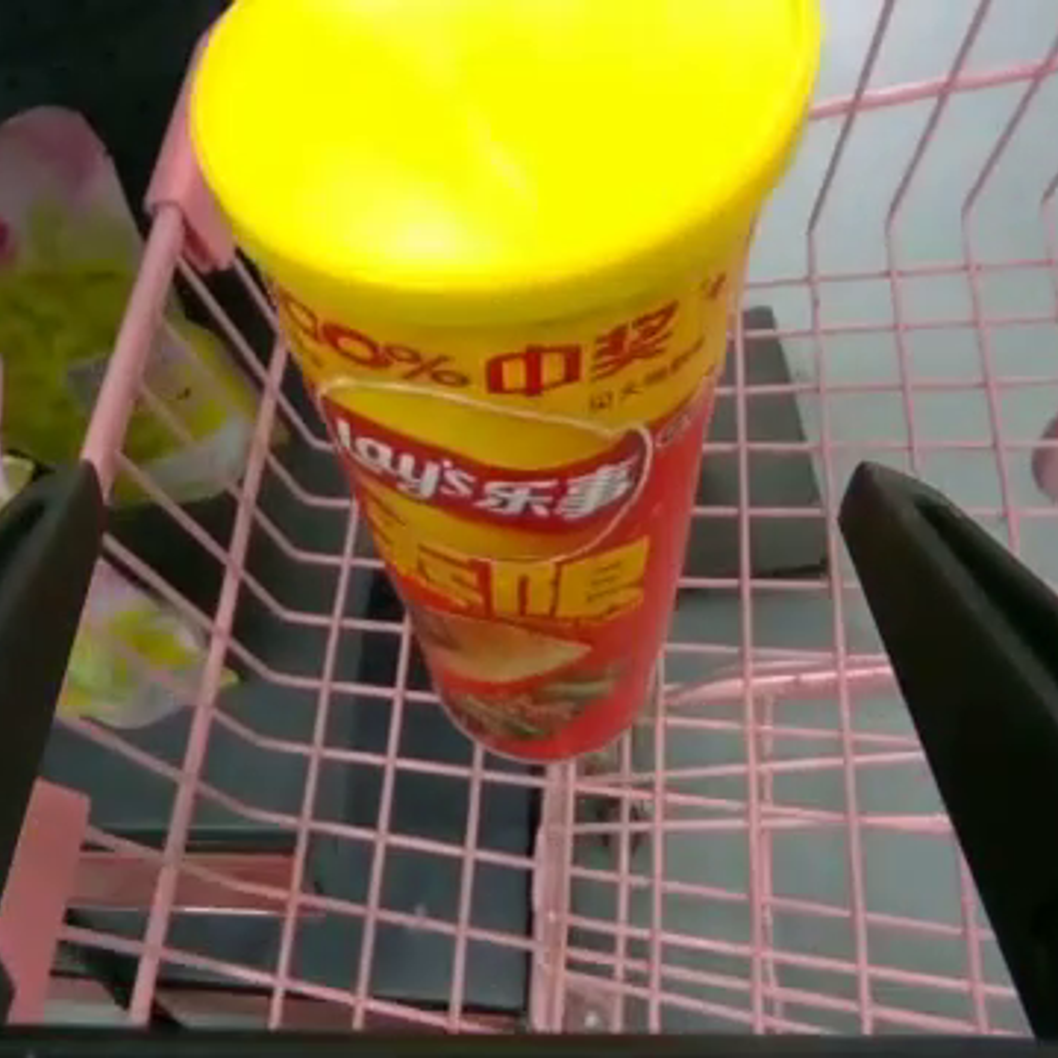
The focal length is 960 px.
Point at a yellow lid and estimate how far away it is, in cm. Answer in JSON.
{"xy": [486, 160], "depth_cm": 9.6}
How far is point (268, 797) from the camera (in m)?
0.407
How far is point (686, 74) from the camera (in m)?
0.095
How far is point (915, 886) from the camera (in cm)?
74.1
